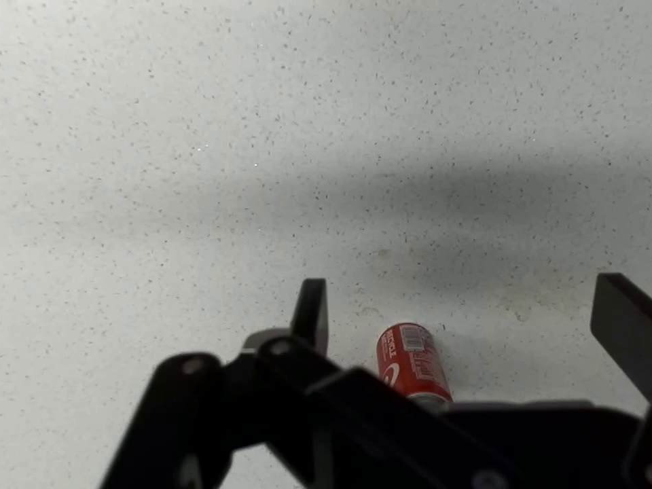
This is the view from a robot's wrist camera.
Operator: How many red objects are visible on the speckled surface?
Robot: There is one red object visible on the surface.
Operator: depth of the can at x=411, y=360
Use a full sentence.
Robot: Relative to the camera, the can at x=411, y=360 sits at a depth of 41.3 centimetres.
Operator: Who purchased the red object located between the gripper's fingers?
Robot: The photo does not indicate who purchased it, so that cannot be determined.
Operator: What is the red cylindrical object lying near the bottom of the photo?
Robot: It is a red beverage can.
